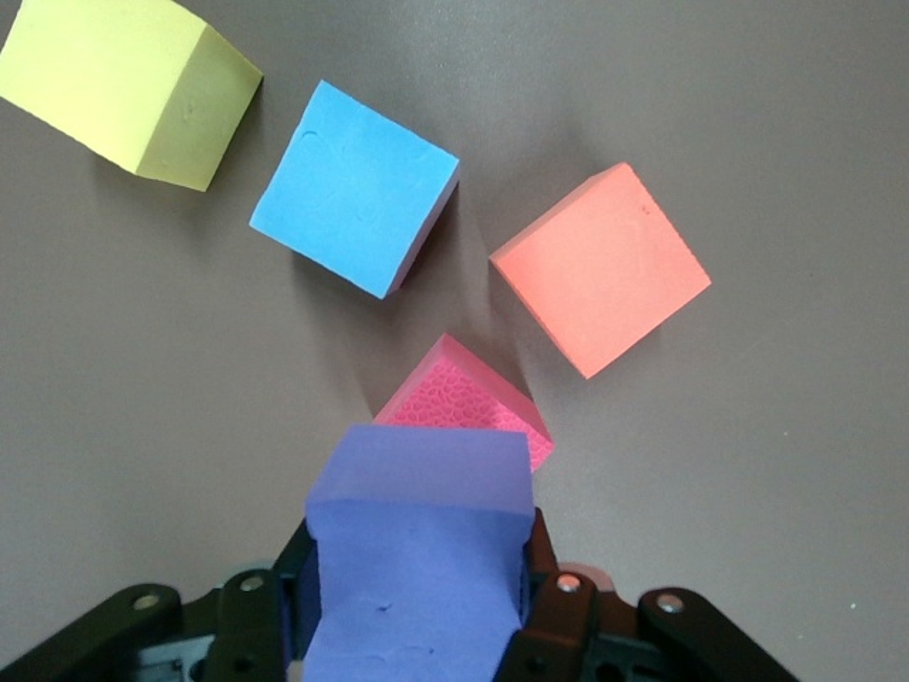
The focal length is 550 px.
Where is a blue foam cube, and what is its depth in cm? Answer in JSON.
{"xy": [421, 512], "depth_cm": 13.3}
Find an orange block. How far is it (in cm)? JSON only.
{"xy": [601, 269], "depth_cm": 21.3}
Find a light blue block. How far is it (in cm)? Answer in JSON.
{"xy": [358, 192], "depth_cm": 20.8}
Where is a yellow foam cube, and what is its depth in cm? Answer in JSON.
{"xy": [134, 77], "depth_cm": 20.0}
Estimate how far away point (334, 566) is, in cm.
13.6
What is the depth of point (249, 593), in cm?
11.1
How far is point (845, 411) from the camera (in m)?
0.285
